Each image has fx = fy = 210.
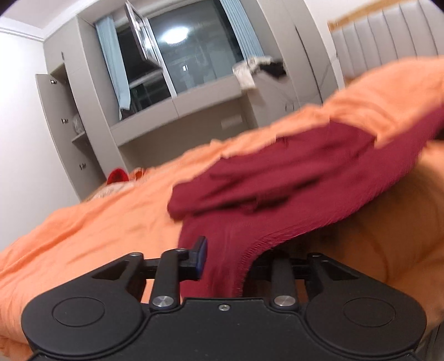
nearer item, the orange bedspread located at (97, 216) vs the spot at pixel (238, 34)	orange bedspread located at (97, 216)
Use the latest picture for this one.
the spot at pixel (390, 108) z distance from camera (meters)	0.4
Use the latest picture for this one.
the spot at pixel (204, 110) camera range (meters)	2.3
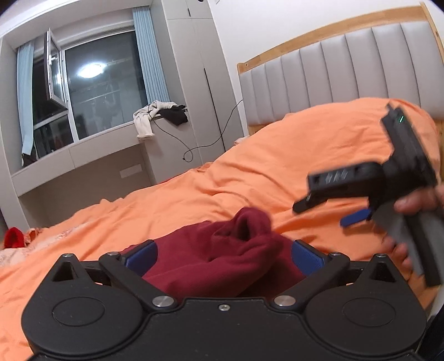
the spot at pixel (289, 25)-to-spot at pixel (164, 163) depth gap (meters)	0.7
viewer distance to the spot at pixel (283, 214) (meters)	0.4
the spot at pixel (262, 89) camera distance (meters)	1.3
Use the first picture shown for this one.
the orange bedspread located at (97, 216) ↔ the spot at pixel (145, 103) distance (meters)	2.3
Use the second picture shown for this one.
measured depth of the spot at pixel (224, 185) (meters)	0.6
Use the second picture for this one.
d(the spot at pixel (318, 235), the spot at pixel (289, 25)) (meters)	1.6
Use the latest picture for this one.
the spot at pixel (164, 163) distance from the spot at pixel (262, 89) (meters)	1.1
